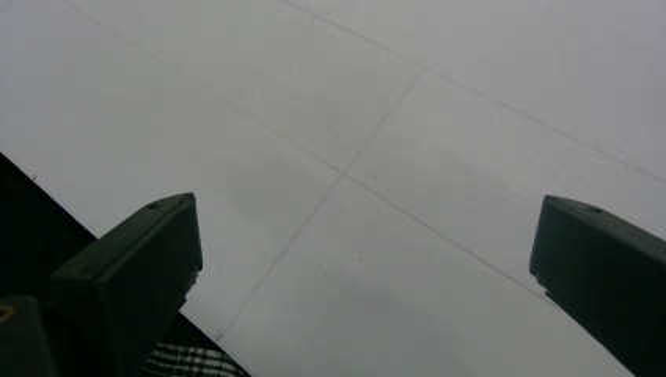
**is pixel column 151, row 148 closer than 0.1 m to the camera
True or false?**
false

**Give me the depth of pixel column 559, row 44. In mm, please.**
224

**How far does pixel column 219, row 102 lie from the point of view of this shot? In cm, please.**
22.2

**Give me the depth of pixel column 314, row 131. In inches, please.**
8.3

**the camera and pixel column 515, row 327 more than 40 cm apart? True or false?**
false

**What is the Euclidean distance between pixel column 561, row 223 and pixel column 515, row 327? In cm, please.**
10.0

